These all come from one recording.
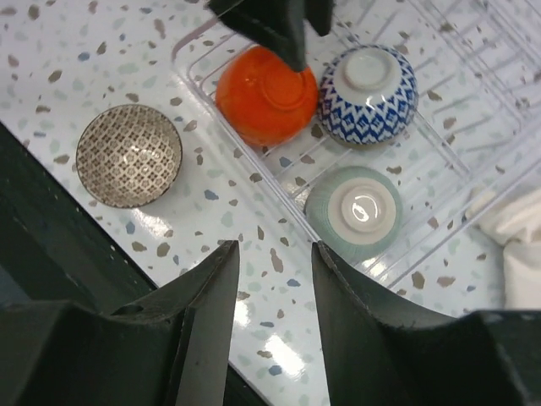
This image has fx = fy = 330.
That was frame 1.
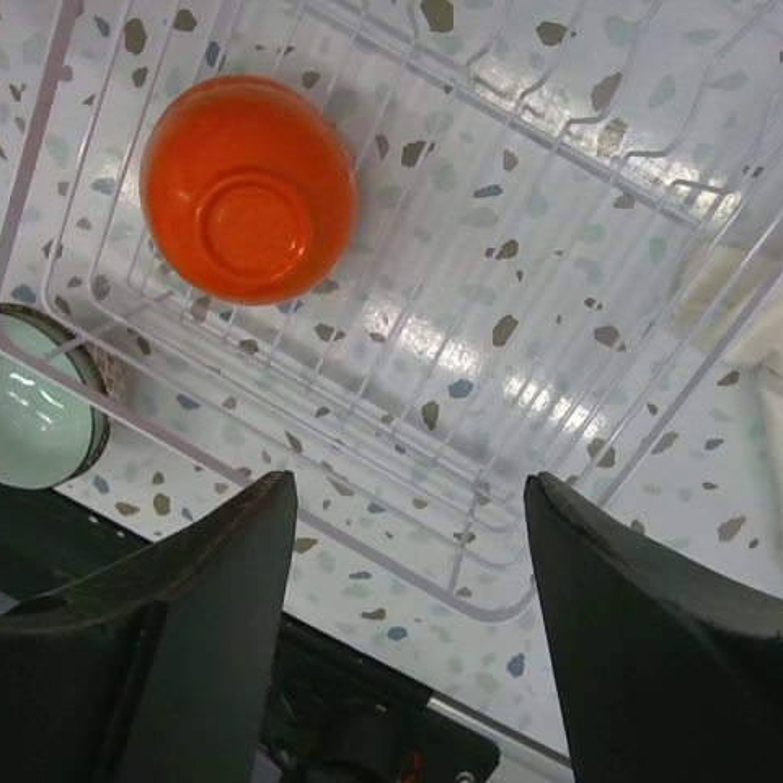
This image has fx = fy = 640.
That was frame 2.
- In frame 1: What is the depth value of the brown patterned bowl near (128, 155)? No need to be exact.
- Roughly 41 centimetres.
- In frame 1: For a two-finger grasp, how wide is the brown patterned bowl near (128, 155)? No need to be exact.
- Roughly 12 centimetres.
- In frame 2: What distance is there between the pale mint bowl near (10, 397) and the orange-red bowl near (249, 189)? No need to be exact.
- Roughly 23 centimetres.
